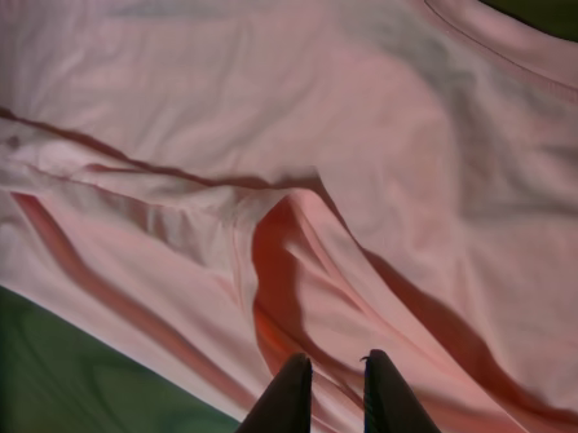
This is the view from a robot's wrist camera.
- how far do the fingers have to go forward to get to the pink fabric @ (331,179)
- It's 14.4 cm.
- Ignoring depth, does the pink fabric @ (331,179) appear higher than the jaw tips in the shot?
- Yes.
